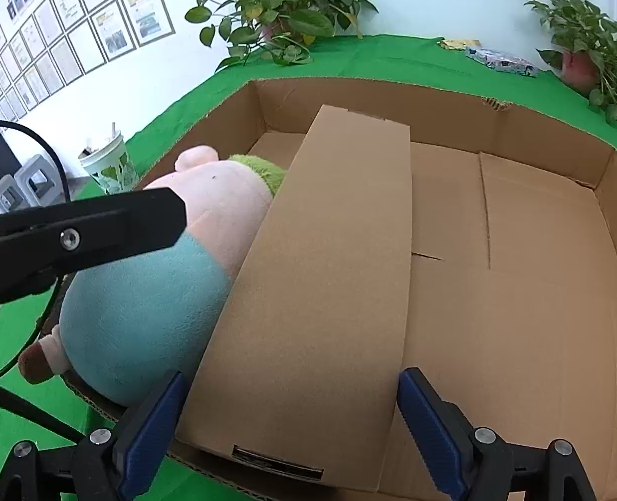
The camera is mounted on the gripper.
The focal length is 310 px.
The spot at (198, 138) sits 272 mm from the camera.
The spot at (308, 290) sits 134 mm from the camera.
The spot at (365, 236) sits 155 mm from the camera.
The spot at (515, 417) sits 142 mm from the camera.
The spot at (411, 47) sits 684 mm from the camera.
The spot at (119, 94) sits 1238 mm from the camera.
